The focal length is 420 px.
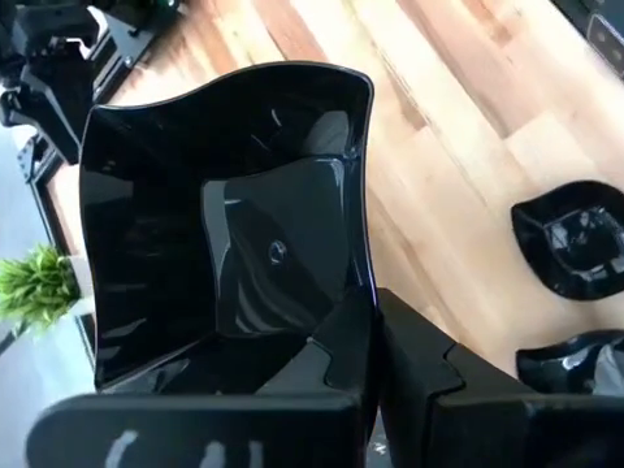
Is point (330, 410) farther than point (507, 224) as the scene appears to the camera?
No

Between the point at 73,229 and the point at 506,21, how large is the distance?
700 mm

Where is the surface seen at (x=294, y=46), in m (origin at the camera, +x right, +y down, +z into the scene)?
(-0.020, -0.218, 0.491)

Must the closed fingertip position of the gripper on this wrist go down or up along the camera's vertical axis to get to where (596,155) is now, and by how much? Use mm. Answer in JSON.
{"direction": "up", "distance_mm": 84}

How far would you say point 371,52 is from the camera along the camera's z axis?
0.437 m

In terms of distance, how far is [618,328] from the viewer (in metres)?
0.312

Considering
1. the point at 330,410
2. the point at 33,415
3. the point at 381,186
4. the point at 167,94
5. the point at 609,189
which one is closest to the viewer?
the point at 330,410

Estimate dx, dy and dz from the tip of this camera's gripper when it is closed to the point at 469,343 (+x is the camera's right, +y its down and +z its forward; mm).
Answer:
(128, 80, 266)

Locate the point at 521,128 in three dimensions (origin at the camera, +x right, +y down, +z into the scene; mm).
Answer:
(183, -92, 355)

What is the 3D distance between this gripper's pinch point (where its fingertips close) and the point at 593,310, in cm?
30.2

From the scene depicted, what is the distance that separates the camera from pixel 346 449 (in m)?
0.036

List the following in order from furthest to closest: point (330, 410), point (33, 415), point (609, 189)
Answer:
point (33, 415) > point (609, 189) > point (330, 410)

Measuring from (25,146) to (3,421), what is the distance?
2.717 metres

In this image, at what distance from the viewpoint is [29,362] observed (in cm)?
255.9

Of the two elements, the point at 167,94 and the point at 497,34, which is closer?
the point at 497,34

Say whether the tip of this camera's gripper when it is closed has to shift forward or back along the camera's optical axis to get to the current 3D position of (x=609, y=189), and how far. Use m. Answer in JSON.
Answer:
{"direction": "forward", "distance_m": 0.196}

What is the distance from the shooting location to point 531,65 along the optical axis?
1.158 feet

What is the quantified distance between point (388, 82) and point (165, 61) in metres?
0.353

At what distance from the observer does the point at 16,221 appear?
269.9 centimetres

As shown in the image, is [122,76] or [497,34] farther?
[122,76]

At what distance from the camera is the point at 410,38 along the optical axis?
0.414 m

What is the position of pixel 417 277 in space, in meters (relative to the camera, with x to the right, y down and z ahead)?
(0.103, 0.042, 0.404)

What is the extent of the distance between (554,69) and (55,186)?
0.782m

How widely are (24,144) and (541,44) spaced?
0.853 m

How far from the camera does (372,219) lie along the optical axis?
432 millimetres

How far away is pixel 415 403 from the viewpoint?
0.066m

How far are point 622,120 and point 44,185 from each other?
849mm
